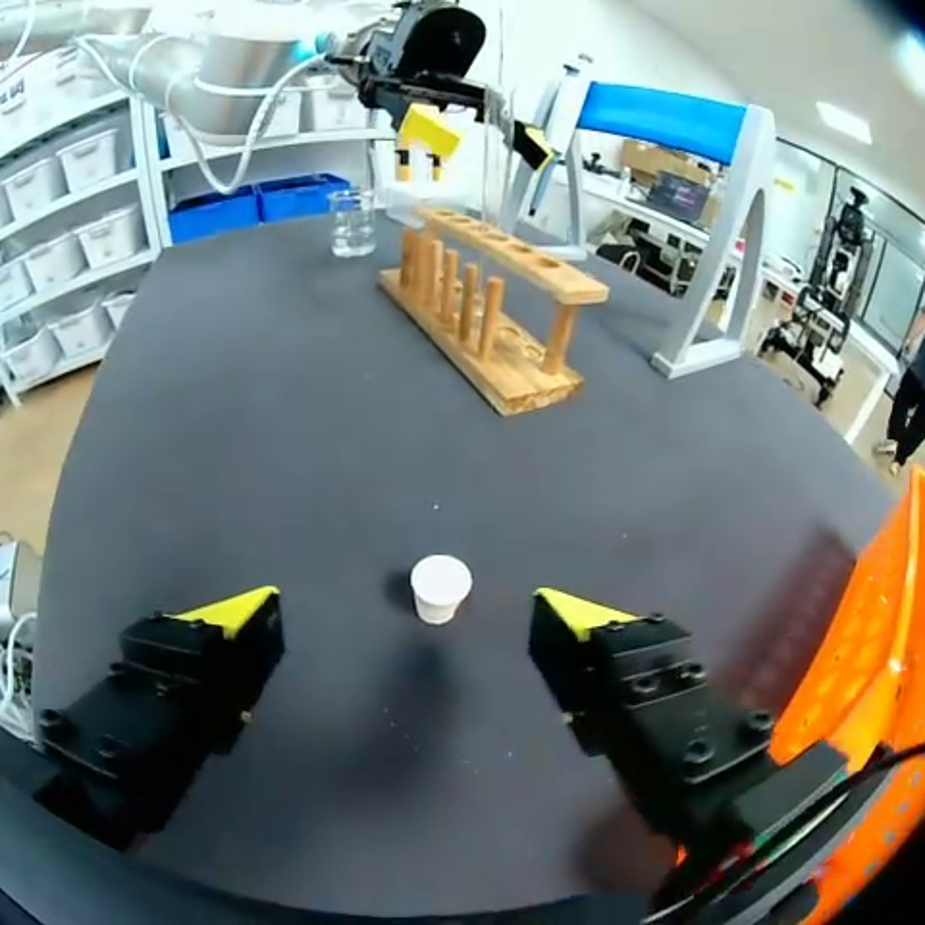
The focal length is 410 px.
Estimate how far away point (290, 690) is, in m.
0.136
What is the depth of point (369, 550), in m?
0.185
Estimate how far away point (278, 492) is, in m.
0.208
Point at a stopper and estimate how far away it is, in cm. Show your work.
Pixel: (442, 584)
Opposite edges: (411, 590), (471, 590)
Size in the image = 471 - 411 = 60 px
True size ≈ 2.2 cm
Depth = focal length · true size / size in the image = 410 · 2.2 / 60 = 15.0 cm
